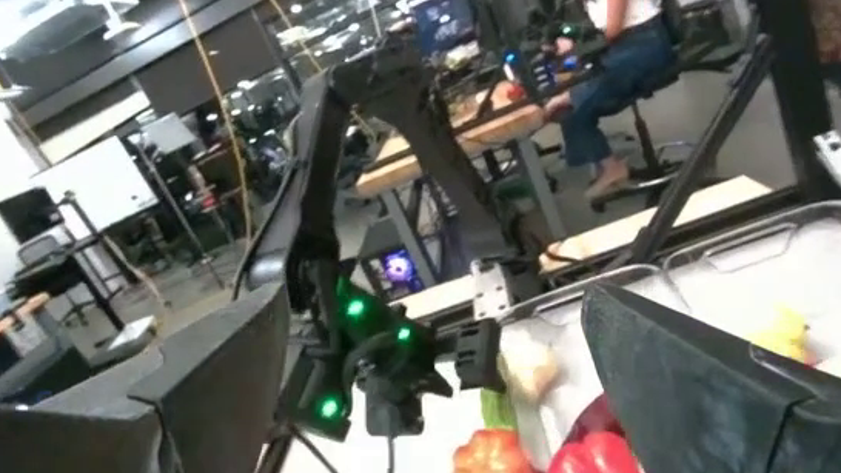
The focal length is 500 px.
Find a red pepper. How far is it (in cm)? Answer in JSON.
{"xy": [493, 470], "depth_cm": 40.0}
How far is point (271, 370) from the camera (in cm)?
9.3
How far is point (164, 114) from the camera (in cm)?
458.5
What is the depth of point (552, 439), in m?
0.478
